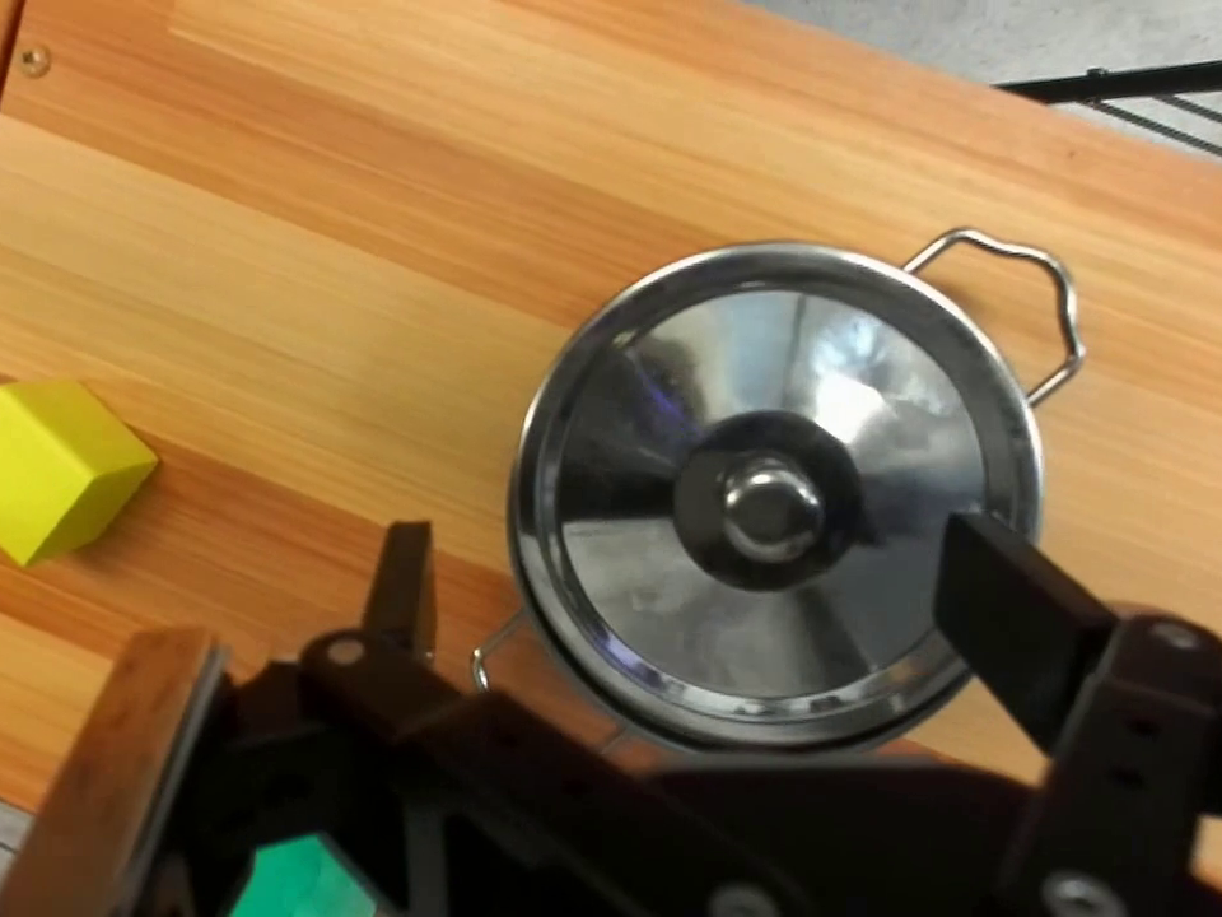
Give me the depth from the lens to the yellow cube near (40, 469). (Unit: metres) 0.208 m
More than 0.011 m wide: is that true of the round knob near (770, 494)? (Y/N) Y
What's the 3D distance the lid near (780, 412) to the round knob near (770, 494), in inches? 0.7 in
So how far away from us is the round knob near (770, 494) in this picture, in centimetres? 20.3 cm
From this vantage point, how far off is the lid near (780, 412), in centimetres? 20.1 cm
